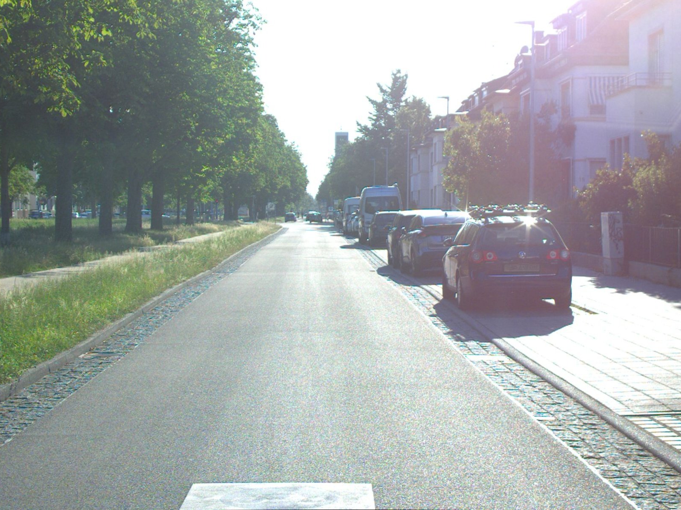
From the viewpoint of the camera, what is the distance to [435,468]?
9153mm

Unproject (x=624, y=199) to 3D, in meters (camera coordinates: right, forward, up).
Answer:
(6.36, 32.74, 1.25)

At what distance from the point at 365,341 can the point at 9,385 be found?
20.1 feet

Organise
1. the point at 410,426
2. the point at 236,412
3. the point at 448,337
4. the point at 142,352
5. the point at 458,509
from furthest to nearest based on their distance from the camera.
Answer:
the point at 448,337, the point at 142,352, the point at 236,412, the point at 410,426, the point at 458,509

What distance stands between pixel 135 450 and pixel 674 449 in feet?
11.9

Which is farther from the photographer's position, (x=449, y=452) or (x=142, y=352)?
(x=142, y=352)

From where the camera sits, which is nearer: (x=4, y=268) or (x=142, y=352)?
(x=142, y=352)

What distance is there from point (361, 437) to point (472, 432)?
3.13ft

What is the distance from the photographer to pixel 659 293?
1019 inches

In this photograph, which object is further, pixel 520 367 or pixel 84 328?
pixel 84 328

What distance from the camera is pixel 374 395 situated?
41.6ft

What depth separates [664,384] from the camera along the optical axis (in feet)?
44.0

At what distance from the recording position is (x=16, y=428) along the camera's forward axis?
36.0ft

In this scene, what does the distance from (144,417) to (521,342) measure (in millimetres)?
7573

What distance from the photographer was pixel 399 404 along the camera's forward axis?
12.0m

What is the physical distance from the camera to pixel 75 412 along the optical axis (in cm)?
1174

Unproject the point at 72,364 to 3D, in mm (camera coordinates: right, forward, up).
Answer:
(-2795, 15167, -1133)

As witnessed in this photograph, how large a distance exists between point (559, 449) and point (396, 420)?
1.64 metres

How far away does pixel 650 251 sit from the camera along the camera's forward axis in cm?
3085

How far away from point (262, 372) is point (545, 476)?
6.09 m

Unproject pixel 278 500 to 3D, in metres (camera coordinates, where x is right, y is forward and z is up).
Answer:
(-0.34, 7.98, -1.33)

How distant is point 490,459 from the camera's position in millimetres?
9399

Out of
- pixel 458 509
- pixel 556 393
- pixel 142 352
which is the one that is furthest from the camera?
pixel 142 352
